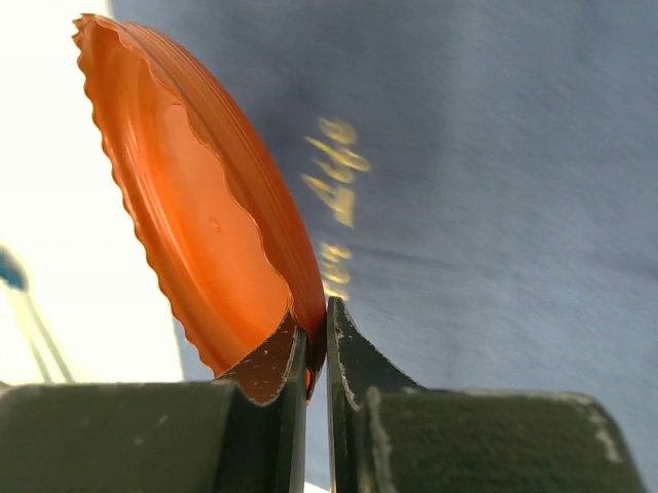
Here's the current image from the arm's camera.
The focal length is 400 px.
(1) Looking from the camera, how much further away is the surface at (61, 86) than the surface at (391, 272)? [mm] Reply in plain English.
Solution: Looks like 65 mm.
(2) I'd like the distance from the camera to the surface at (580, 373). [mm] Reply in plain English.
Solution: Roughly 212 mm from the viewpoint.
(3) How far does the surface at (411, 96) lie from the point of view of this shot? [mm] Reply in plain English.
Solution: Approximately 197 mm.
